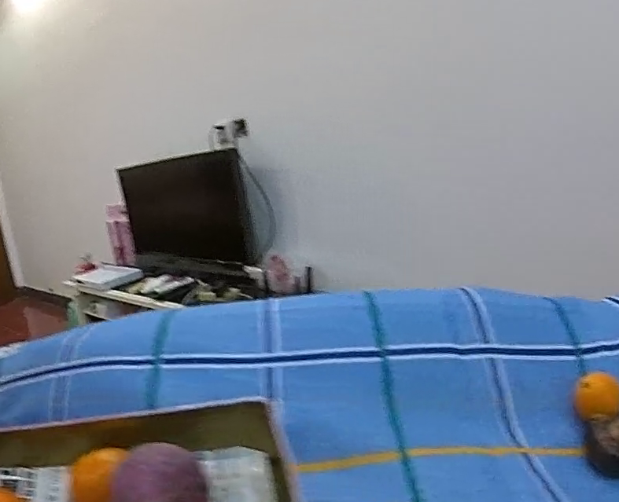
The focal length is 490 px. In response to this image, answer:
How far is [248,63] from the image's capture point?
5.688 feet

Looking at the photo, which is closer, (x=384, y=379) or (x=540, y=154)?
(x=384, y=379)

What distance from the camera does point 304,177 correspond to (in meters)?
1.710

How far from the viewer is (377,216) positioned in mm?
1565

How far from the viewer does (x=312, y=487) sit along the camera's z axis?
0.799ft

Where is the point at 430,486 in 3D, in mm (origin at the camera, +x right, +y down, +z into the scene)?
(72, 120, 235)

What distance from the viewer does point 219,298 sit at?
1.645 metres

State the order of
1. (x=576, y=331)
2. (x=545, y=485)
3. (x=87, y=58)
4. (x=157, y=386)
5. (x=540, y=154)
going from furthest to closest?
(x=87, y=58) > (x=540, y=154) > (x=576, y=331) > (x=157, y=386) > (x=545, y=485)

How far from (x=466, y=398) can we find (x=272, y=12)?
5.373 ft

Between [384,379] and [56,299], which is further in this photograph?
[56,299]

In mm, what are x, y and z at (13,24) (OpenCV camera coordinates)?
(-1975, -1859, 2850)

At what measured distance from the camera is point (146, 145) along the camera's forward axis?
7.284 feet

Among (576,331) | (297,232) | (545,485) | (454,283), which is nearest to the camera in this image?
(545,485)

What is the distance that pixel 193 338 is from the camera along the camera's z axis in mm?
335

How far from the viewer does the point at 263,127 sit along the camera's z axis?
5.810 ft

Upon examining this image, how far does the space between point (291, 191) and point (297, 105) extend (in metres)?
0.316

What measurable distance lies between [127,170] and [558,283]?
179.4 centimetres

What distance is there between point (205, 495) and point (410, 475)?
118 mm

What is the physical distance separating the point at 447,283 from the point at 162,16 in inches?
63.47

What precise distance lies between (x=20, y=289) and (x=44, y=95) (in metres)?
2.012

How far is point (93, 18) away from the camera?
88.57 inches

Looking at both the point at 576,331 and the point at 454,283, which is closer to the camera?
the point at 576,331

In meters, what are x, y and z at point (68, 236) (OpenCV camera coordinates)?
(-1.588, -0.152, 2.963)
